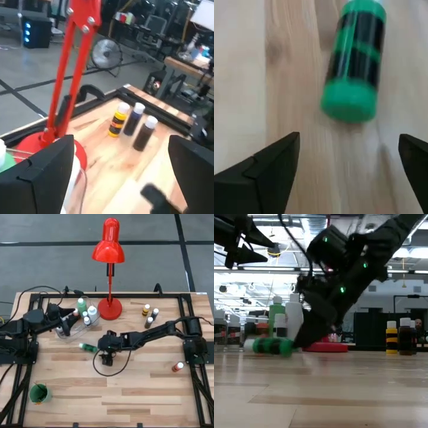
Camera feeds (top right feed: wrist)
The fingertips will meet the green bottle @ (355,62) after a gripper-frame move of 0 cm to the right, 4 cm up and 2 cm forward.
